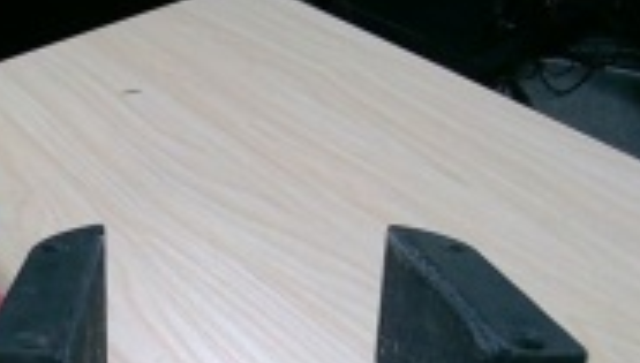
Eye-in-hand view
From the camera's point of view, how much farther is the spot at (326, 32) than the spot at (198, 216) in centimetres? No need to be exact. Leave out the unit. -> 21
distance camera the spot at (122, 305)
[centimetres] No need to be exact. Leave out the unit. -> 39
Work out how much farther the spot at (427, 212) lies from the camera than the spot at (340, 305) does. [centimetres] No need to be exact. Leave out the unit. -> 7
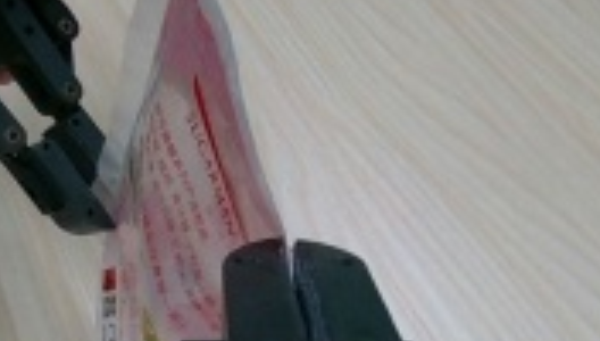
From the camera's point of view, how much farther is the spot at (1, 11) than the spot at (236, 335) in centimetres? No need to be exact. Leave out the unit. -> 15
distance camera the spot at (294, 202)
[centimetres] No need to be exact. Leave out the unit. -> 36
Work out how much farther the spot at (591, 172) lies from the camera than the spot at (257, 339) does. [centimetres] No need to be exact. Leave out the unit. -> 32
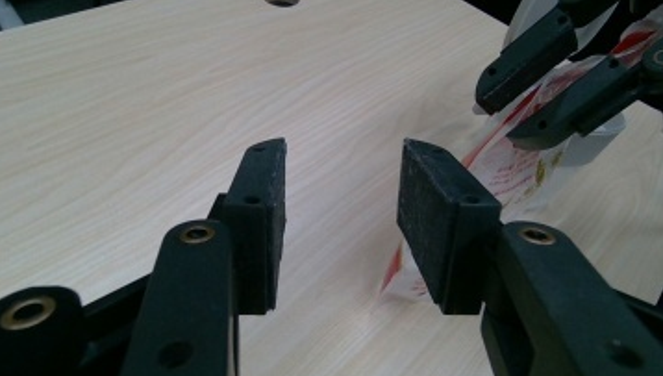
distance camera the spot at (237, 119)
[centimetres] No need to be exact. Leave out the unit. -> 37
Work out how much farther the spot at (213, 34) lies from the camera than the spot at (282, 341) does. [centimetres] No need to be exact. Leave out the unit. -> 19
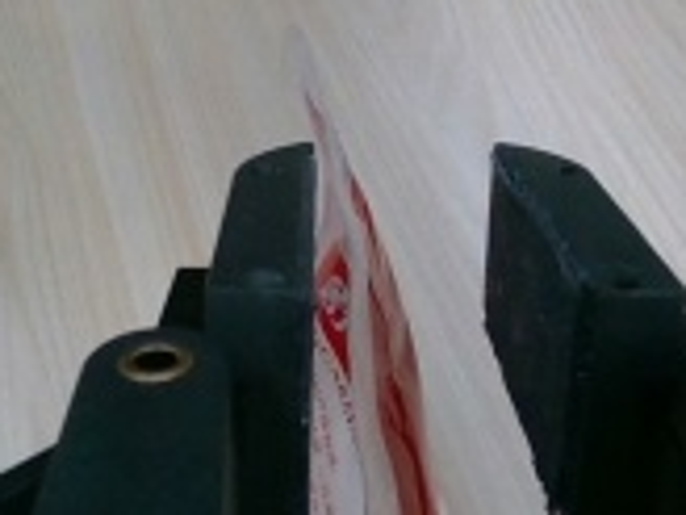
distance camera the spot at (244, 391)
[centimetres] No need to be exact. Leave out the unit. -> 7
